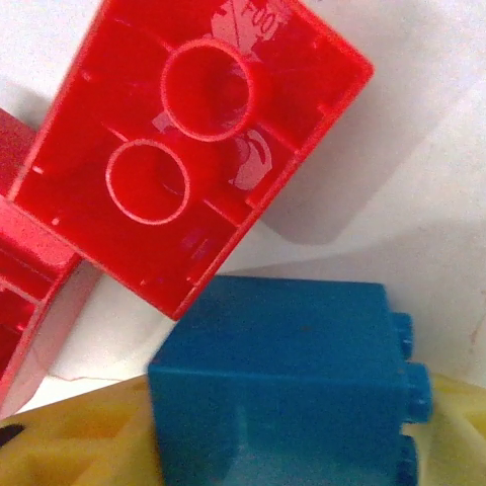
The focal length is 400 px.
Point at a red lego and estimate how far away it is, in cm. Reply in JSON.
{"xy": [192, 103], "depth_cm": 5.5}
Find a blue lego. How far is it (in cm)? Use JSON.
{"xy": [285, 384], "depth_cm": 5.9}
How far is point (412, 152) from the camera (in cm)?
7.3
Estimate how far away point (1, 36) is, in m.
0.073
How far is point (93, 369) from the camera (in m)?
0.100
